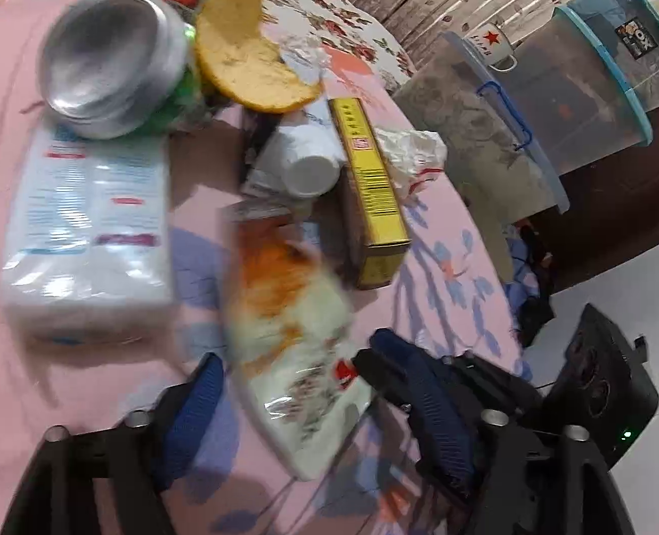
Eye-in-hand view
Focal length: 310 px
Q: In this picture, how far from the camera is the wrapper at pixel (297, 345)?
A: about 14.5 cm
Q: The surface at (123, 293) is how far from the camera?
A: about 7.6 cm
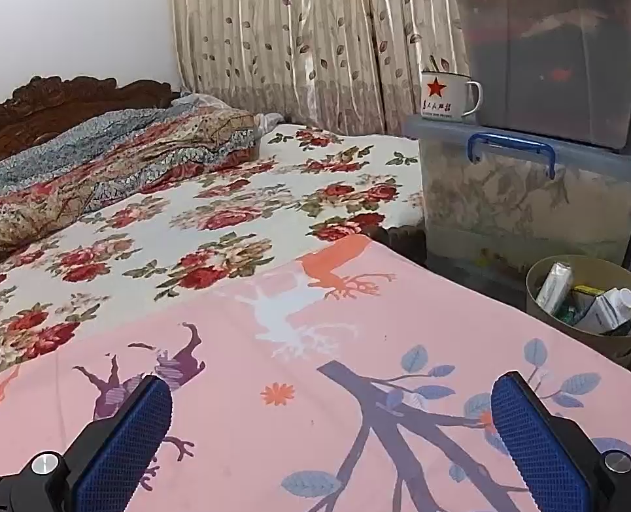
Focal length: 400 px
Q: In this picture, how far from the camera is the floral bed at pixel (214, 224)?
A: about 103.3 cm
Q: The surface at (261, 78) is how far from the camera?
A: about 182.1 cm
